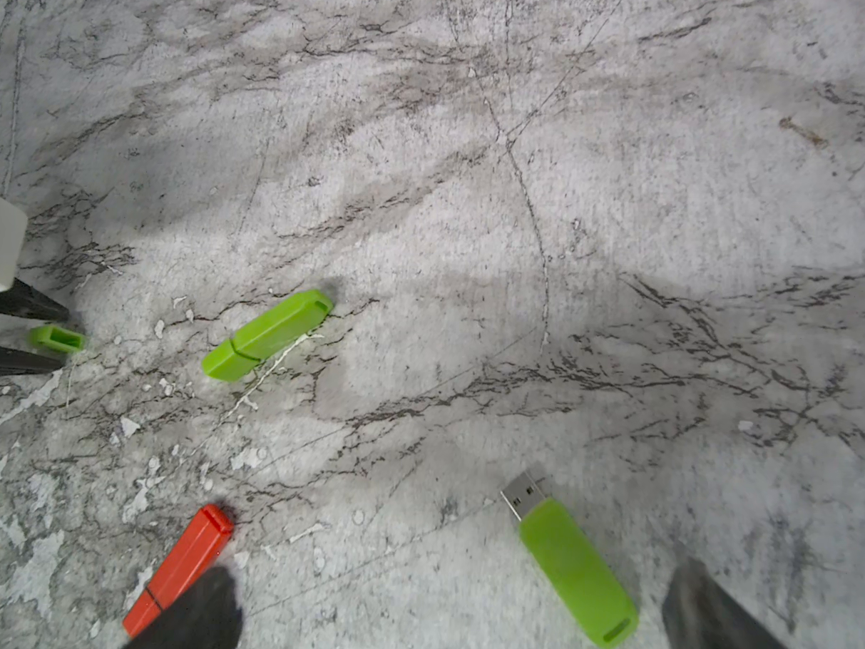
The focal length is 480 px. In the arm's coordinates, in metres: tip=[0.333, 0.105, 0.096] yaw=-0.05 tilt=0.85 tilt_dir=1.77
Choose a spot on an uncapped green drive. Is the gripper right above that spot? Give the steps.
Uncapped green drive: at (575, 570)
Spot straight below the gripper: (521, 562)
Error right in the image: about 0.020 m
Error up in the image: about -0.001 m
Image right, in the arm's axes = (cos(yaw), sin(yaw)) = (cos(-0.05), sin(-0.05)) = (0.999, -0.050)
Image up, in the arm's axes = (-sin(yaw), cos(yaw)) = (0.050, 0.999)
Move = error right * image right + error up * image up = 0.020 * (0.999, -0.050) + (-0.001) * (0.050, 0.999) = (0.020, -0.002) m
Target = tip + move = (0.333, 0.105) + (0.020, -0.002) = (0.353, 0.103) m
Length of the move = sqrt(0.020^2 + (-0.002)^2) = 0.02010 m
Lined up (within 0.02 m)? 0.02010 >= 0.02, so no
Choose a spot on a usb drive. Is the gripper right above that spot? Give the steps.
Usb drive: at (187, 555)
Spot straight below the gripper: (521, 562)
Error right in the image: about -0.141 m
Error up in the image: about -0.001 m
Image right, in the arm's axes = (cos(yaw), sin(yaw)) = (cos(-0.05), sin(-0.05)) = (0.999, -0.050)
Image up, in the arm's axes = (-sin(yaw), cos(yaw)) = (0.050, 0.999)
Move = error right * image right + error up * image up = -0.141 * (0.999, -0.050) + (-0.001) * (0.050, 0.999) = (-0.141, 0.006) m
Target = tip + move = (0.333, 0.105) + (-0.141, 0.006) = (0.192, 0.111) m
Length of the move = sqrt((-0.141)^2 + 0.006^2) = 0.141 m
Lined up (within 0.02 m)? 0.141 >= 0.02, so no
